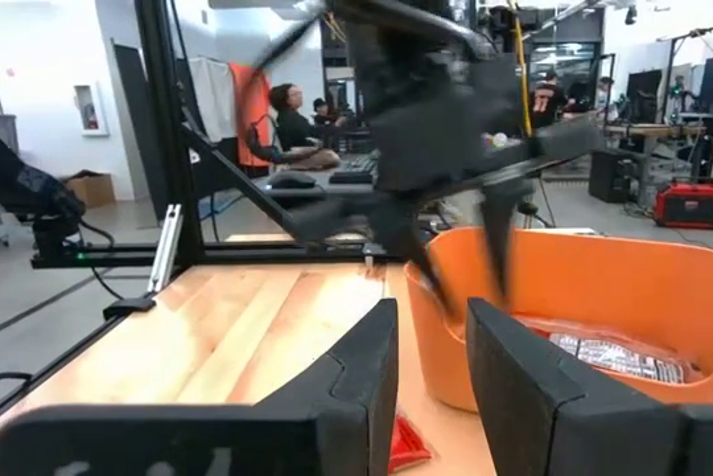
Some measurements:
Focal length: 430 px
[request] How far must the arm move sideways so the gripper is aligned with the basket at column 597, row 286? Reply in plain English.
[reply] Close to 0.204 meters right.
[request] Determine if the end effector, advanced 0.1 meters along its pointing direction, would still be short of the basket at column 597, row 286.
[reply] Yep
